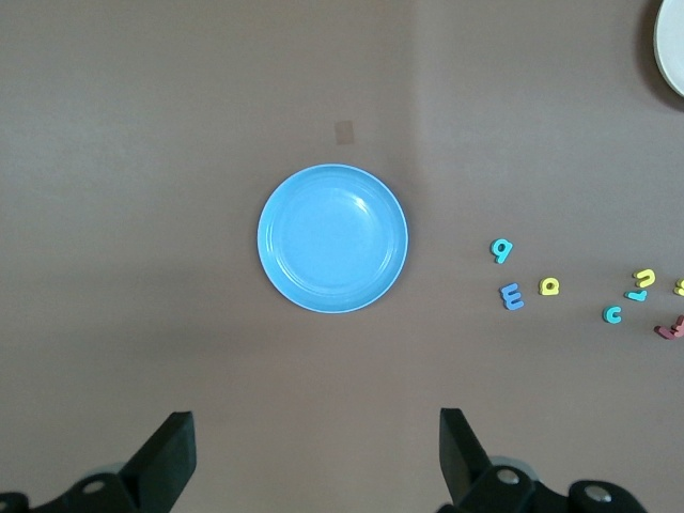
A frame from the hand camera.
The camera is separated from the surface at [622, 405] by sixty-two centimetres.
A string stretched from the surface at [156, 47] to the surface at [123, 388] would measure forty-seven centimetres.
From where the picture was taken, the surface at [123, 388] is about fifty-nine centimetres away.
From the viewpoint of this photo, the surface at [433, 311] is fifty-nine centimetres away.
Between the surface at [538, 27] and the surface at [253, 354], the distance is fifty-nine centimetres.
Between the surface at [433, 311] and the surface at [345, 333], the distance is thirteen centimetres.
